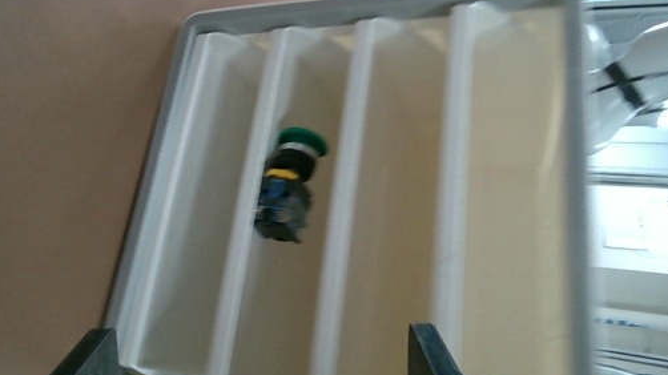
Operator: Are the gripper and the green-capped button @ (290, 184) aligned to within 4.3 cm? Reply YES or NO.
Robot: YES.
Operator: Distance from the jaw tips to the green-capped button @ (290, 184) along the approach axis?
Robot: 19.7 cm.
